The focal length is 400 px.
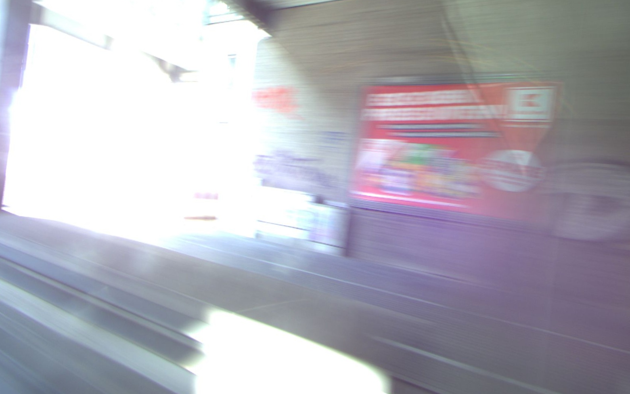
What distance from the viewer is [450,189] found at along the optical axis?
806cm

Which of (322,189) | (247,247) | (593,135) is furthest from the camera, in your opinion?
(322,189)

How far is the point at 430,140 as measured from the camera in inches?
328

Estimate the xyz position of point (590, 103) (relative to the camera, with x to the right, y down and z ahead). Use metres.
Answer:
(1.24, -0.41, 1.80)

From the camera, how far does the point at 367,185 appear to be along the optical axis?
8.99 m

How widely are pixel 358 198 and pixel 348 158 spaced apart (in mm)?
981

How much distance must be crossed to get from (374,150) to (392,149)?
42cm

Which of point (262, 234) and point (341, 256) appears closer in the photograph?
point (341, 256)

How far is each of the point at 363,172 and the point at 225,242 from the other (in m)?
3.46

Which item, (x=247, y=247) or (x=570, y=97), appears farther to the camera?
(x=247, y=247)

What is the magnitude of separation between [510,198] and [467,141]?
644 centimetres

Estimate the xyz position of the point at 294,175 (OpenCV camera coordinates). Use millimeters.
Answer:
(-532, -527, 10157)

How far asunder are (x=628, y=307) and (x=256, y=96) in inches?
362

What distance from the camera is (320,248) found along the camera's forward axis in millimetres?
9127

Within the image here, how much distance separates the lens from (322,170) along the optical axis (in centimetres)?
972

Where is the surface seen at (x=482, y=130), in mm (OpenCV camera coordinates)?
(3298, -1254, 7823)

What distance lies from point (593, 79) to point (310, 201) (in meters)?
7.73

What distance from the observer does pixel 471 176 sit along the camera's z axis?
25.8 ft

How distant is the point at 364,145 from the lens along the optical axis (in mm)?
9075

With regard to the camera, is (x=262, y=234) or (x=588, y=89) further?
(x=262, y=234)

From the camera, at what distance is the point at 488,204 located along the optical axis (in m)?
7.69

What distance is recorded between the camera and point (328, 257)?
27.9 feet

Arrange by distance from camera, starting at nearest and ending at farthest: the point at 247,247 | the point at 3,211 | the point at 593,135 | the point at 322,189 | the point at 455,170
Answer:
the point at 593,135 < the point at 3,211 < the point at 455,170 < the point at 247,247 < the point at 322,189
